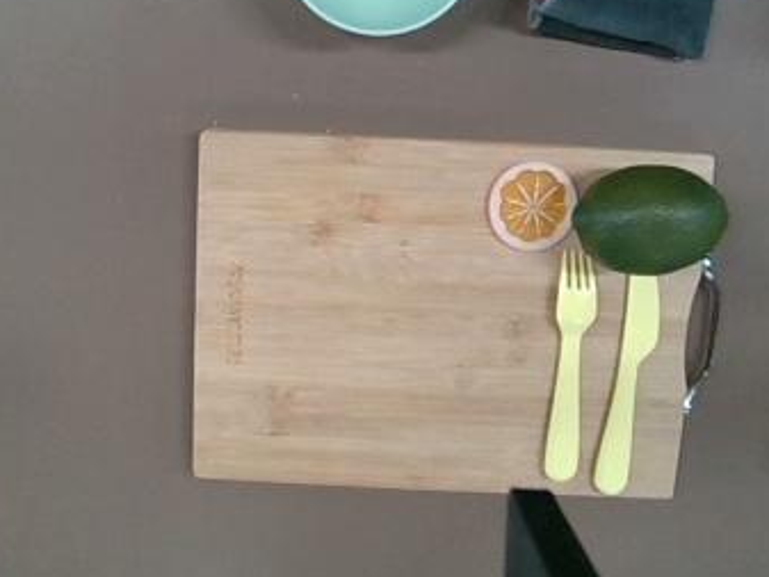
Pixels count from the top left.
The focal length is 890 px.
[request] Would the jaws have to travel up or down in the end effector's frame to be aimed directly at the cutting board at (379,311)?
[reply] Down.
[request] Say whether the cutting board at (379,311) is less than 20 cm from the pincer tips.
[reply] No.
